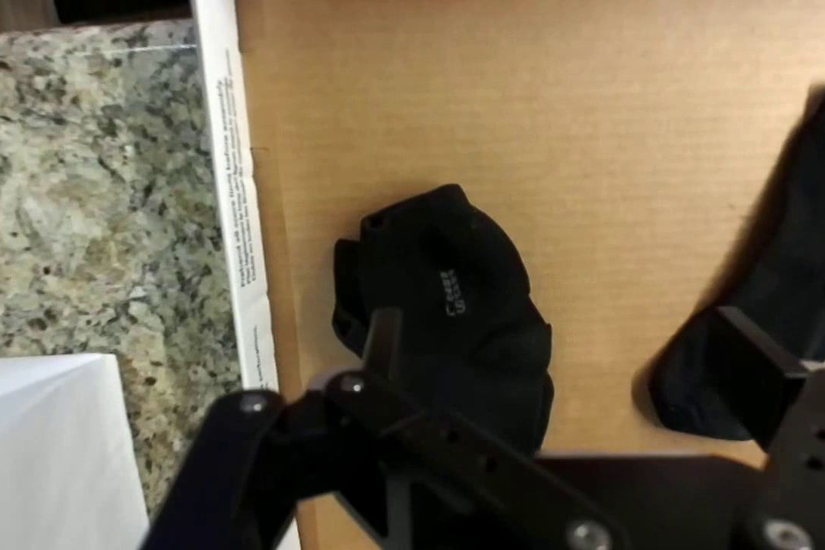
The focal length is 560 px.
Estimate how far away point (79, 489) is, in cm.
26.4
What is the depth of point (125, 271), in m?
0.290
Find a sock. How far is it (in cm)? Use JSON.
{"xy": [431, 262], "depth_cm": 27.2}
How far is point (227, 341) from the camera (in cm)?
30.2
